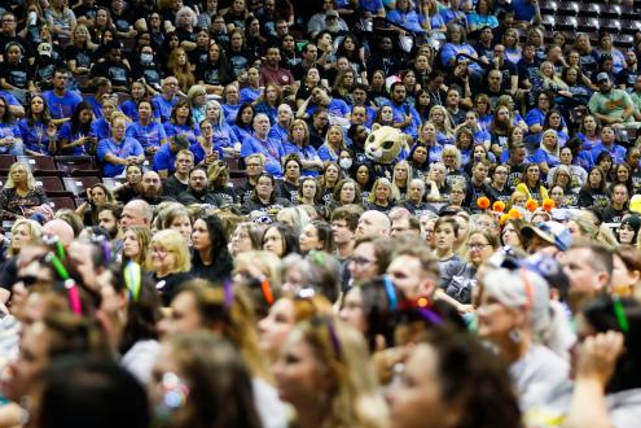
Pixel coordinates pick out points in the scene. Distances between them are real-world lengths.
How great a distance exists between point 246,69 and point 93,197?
426cm

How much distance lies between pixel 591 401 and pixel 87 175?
1085 centimetres

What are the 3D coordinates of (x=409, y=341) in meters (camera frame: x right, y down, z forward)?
(0.28, 0.39, 5.36)

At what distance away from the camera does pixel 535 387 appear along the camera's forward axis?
5.02m

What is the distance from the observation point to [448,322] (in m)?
5.34

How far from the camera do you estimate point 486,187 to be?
15717 mm

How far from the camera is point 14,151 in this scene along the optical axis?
48.2 ft

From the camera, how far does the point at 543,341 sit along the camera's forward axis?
5419 mm

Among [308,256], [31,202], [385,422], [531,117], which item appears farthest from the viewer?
[531,117]

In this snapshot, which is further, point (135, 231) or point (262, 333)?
point (135, 231)

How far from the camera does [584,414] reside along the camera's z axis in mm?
4250

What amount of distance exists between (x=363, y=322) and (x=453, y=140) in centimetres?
1156

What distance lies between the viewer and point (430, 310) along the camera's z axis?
552cm

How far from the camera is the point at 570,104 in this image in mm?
19099

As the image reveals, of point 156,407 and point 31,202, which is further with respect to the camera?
point 31,202

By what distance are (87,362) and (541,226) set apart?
6.77 m

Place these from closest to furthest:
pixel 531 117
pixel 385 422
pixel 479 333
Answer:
pixel 385 422 → pixel 479 333 → pixel 531 117

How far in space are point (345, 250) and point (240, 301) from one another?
5398mm

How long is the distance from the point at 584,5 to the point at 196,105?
26.3ft

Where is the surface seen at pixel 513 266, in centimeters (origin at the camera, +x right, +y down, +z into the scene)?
(73, 20, 656)

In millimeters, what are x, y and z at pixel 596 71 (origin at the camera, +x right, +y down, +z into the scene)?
(3264, -1677, 20434)

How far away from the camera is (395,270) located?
6343mm

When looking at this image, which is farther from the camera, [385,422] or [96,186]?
[96,186]
